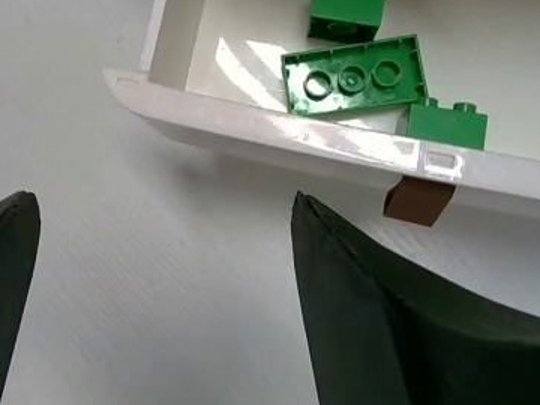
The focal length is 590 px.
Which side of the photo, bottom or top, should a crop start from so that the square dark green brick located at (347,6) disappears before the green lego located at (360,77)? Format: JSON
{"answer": "top"}
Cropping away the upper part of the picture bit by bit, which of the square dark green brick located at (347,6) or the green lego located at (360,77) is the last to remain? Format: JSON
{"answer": "the green lego"}
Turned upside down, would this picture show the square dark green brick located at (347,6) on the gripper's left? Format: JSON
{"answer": "yes"}
